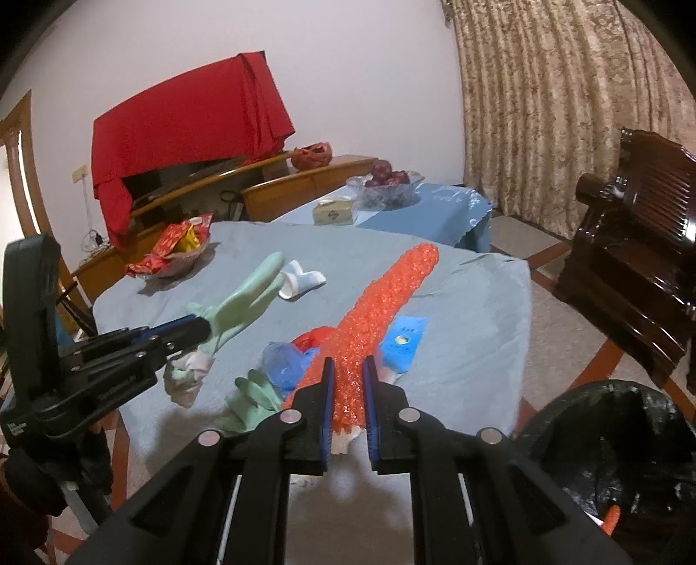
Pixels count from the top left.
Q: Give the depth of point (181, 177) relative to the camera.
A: Close to 1.268 m.
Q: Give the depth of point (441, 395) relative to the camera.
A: Close to 0.274 m.
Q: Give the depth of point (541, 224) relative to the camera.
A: Close to 1.716 m.
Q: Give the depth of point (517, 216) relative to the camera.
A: Close to 1.909 m.
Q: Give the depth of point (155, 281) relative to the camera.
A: Close to 0.677 m.
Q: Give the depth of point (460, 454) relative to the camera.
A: Close to 0.064 m.
